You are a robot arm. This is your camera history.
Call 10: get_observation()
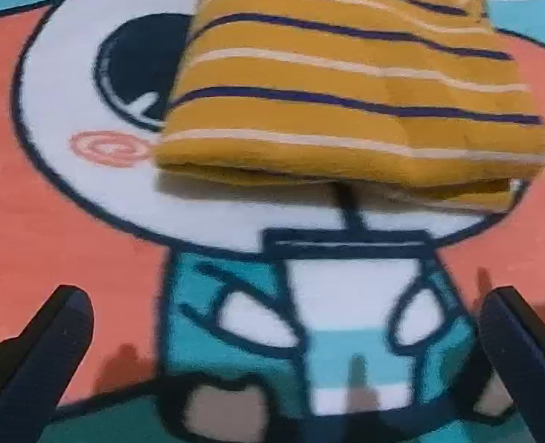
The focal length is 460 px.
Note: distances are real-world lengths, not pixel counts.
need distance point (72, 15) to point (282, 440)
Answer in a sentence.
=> The distance from point (72, 15) to point (282, 440) is 285 mm.
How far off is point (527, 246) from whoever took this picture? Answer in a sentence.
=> Looking through the camera, point (527, 246) is about 255 mm away.
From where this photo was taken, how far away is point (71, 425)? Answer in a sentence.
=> The z-distance from the camera to point (71, 425) is 190 mm.
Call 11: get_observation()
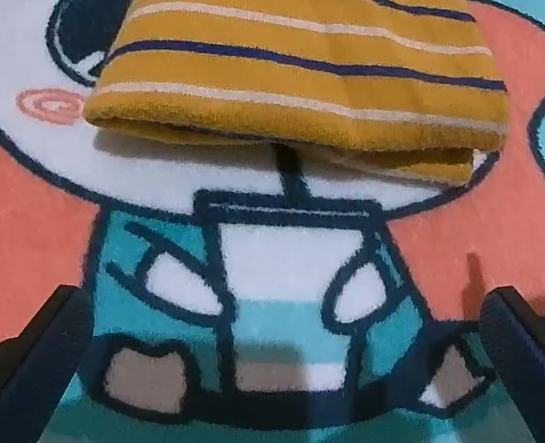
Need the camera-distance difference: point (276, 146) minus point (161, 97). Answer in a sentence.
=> The range offset of point (276, 146) beyond point (161, 97) is 53 mm.
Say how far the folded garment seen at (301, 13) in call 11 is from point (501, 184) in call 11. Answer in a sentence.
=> The direct distance between the folded garment seen at (301, 13) in call 11 and point (501, 184) in call 11 works out to 157 mm.
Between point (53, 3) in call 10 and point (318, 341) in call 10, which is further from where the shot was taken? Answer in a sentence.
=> Of the two, point (318, 341) in call 10 and point (53, 3) in call 10, the farther is point (53, 3) in call 10.
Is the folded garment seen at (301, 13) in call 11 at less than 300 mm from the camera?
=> yes
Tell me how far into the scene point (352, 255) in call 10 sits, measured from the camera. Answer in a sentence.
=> Measured from the camera, point (352, 255) in call 10 is 239 mm away.
